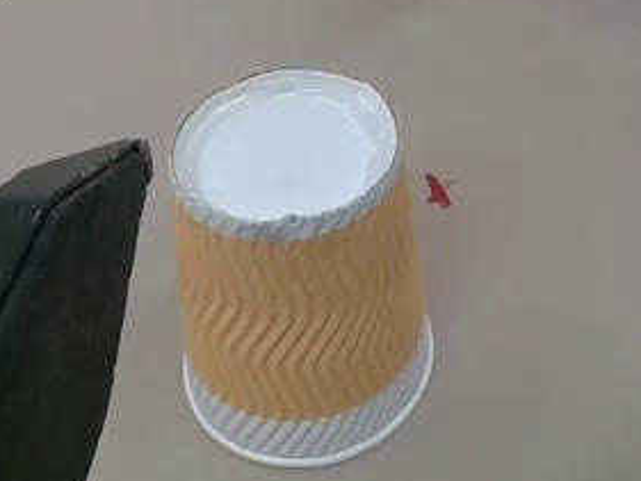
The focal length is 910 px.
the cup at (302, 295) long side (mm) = 100
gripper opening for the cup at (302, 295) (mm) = 55
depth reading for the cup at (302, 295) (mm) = 191
